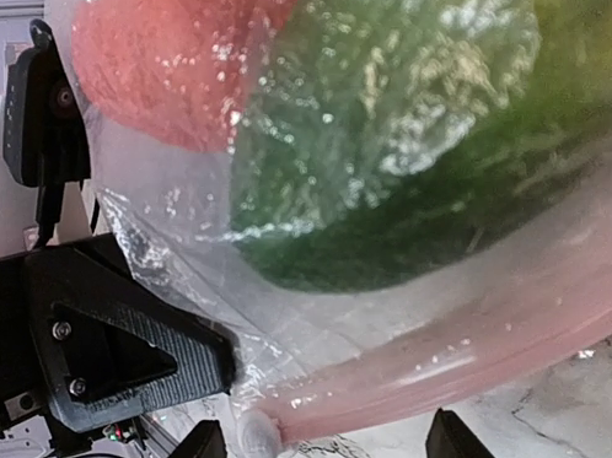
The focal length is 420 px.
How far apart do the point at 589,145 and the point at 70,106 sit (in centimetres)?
15.1

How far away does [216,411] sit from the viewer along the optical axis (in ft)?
0.865

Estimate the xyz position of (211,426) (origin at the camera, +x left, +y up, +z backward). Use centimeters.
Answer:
(2.2, -4.5, -8.8)

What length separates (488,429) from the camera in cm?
10.7

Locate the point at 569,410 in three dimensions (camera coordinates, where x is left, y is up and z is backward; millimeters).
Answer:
(-67, -47, -87)

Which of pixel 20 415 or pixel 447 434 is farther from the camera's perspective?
pixel 20 415

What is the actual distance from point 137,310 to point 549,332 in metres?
0.110

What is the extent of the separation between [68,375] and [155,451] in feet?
1.405

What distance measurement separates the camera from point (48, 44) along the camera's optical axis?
0.112 m

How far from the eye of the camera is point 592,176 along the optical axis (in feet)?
0.228

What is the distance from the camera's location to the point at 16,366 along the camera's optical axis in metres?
0.124

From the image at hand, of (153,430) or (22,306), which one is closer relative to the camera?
(22,306)

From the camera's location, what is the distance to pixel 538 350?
91mm

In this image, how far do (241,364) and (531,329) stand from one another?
0.078 meters

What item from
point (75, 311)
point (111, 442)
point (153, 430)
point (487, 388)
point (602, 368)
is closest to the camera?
point (602, 368)

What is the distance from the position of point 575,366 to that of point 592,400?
1.1 centimetres

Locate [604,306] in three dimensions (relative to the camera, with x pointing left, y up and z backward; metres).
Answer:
(-0.066, -0.018, -0.077)

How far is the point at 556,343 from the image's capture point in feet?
0.287

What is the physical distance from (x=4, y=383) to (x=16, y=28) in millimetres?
890

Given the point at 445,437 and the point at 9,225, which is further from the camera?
the point at 9,225

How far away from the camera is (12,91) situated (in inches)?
4.59

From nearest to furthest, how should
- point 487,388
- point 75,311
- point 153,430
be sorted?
1. point 487,388
2. point 75,311
3. point 153,430

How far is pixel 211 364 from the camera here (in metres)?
0.109
